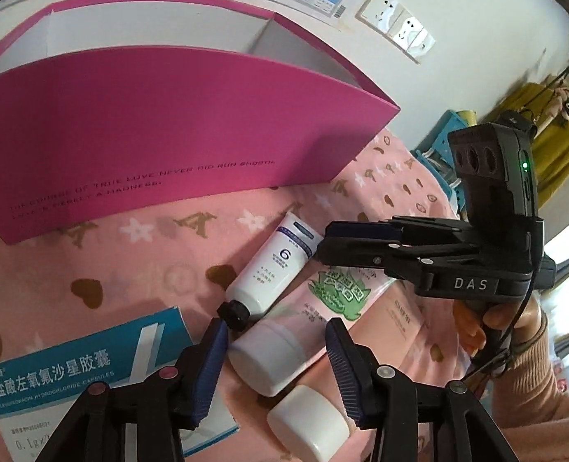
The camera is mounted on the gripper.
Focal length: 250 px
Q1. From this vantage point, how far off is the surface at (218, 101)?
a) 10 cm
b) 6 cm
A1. a) 10 cm

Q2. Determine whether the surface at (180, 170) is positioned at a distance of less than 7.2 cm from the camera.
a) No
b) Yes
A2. a) No

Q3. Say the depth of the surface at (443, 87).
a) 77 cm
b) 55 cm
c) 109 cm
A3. b) 55 cm

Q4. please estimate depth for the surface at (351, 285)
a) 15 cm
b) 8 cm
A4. a) 15 cm

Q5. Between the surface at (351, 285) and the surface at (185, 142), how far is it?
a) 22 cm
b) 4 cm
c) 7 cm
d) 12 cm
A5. d) 12 cm

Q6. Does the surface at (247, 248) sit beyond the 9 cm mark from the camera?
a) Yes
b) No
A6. a) Yes

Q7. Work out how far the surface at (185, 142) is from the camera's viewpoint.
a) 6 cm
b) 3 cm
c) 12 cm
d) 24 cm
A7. c) 12 cm

